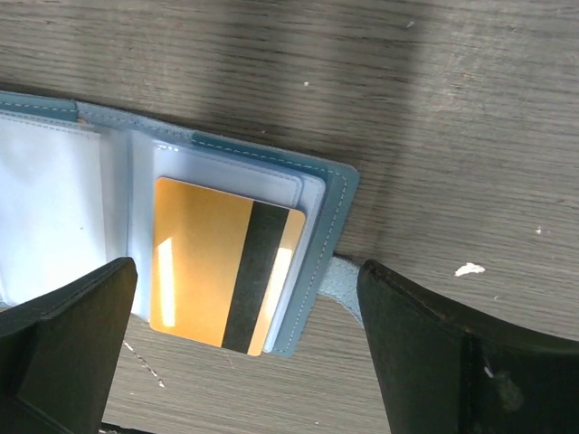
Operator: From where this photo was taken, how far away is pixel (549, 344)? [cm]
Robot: approximately 7.4 centimetres
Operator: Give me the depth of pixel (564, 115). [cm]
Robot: approximately 12.5 centimetres
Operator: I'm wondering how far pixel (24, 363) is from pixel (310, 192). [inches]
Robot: approximately 3.7 inches
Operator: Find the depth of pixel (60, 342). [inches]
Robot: approximately 3.4 inches
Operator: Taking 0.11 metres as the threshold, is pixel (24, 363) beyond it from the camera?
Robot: no
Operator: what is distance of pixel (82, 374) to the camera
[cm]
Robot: approximately 9.9 centimetres
